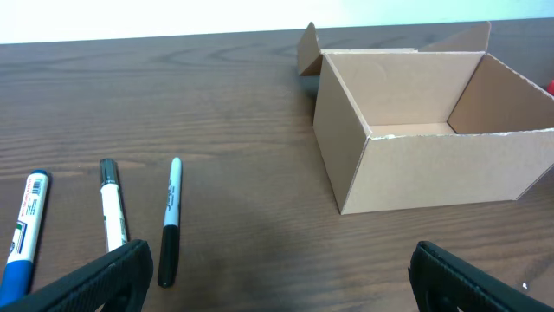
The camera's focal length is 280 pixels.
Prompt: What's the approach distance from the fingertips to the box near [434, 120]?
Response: 11.6 in

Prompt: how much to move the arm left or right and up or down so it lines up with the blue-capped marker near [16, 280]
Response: 7.5 in to the left, then 3.8 in down

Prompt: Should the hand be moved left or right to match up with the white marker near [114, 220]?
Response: Left

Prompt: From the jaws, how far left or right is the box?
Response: 8.4 in to the right

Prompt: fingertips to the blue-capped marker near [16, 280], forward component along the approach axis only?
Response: 2.8 in

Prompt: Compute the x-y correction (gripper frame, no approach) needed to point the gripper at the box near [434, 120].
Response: 8.4 in to the right, then 2.1 in down

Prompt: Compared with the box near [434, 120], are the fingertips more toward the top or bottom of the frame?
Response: Bottom

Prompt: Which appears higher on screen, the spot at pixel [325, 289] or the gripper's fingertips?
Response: The gripper's fingertips

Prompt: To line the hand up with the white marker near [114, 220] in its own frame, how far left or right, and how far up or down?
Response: 5.5 in to the left, then 3.2 in down

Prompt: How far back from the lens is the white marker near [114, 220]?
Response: 9.4 in

